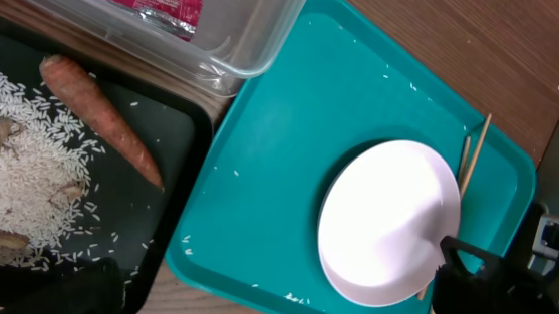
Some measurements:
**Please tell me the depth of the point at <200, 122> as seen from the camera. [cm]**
About 28.7 cm

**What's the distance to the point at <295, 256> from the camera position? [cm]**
About 34.1 cm

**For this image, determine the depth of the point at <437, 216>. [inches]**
About 15.5 in

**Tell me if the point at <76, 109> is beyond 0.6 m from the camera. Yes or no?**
No

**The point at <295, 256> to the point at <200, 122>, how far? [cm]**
About 16.8 cm

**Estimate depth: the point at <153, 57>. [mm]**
About 269 mm

